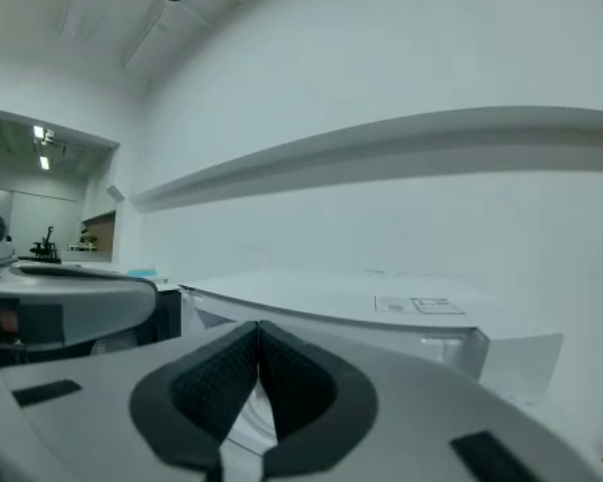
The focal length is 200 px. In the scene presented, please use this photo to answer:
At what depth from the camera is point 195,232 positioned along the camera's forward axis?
1180 mm

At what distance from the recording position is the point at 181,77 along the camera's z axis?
3.944 ft

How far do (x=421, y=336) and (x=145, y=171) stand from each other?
78.18 inches

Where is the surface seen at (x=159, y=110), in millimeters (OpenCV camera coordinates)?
(-1260, -1204, 1347)

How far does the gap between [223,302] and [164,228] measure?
1.534 m

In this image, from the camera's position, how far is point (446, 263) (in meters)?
0.604

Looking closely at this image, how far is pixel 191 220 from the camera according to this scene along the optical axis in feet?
3.965

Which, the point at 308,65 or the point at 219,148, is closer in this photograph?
the point at 308,65

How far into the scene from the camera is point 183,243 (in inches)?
48.83

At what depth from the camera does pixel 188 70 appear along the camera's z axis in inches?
45.54

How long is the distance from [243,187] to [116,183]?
1598 millimetres

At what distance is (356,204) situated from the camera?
2.440 ft

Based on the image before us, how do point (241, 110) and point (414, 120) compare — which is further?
point (241, 110)

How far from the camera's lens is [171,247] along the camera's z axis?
4.322 feet

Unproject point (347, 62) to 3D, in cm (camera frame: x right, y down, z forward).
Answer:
(20.2, -66.1, 61.3)

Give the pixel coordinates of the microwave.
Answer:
(367,294)

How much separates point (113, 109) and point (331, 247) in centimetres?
253.9

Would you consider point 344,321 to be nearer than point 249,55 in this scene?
Yes
